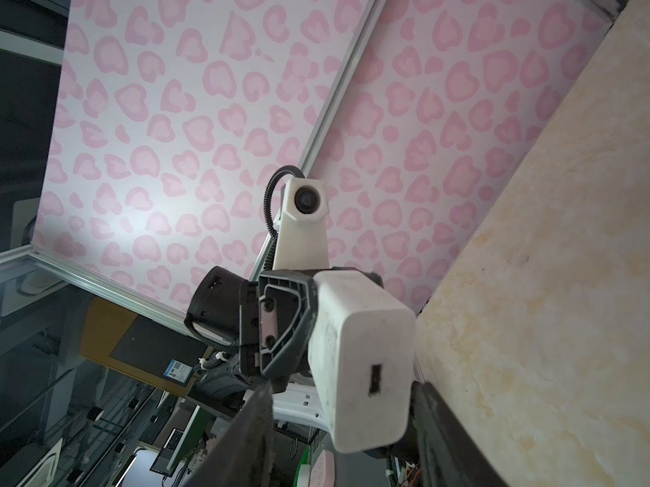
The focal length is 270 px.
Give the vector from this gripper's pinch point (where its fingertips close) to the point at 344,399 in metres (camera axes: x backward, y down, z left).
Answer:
(-0.004, 0.002, -0.002)

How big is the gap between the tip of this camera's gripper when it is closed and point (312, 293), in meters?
0.048

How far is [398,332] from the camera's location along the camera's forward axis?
0.322ft

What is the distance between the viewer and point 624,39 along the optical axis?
1.341 ft

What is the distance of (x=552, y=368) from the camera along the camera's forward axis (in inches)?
11.89

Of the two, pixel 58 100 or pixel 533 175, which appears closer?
pixel 533 175

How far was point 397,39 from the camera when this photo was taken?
1.802 feet

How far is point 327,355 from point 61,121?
2.822 ft

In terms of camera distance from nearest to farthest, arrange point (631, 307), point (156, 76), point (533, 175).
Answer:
point (631, 307), point (533, 175), point (156, 76)

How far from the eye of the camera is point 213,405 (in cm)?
41.5

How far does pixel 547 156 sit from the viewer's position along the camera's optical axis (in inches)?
18.02

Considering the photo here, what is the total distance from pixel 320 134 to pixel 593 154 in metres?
0.467

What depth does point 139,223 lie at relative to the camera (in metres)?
0.713

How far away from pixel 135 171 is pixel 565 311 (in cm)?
85.6

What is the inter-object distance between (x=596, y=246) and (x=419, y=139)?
0.383 meters

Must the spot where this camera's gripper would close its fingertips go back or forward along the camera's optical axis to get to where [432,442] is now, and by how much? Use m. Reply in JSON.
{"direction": "back", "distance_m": 0.024}

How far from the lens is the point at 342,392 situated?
0.098 metres

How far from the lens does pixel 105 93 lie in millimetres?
631

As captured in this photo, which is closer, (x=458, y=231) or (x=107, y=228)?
(x=458, y=231)

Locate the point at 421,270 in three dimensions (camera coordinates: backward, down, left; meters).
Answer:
(-0.693, 0.066, -0.252)

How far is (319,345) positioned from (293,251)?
0.109m

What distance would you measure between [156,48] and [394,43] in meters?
0.495

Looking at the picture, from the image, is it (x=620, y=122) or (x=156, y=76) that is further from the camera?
(x=156, y=76)

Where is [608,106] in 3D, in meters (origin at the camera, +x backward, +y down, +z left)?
(-0.384, -0.194, -0.429)

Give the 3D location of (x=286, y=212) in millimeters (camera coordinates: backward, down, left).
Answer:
(-220, -23, 30)

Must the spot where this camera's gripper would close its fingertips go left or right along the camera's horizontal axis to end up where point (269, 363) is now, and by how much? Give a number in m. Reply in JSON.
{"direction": "left", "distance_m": 0.038}

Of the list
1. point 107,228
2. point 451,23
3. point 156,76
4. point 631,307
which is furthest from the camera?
point 107,228
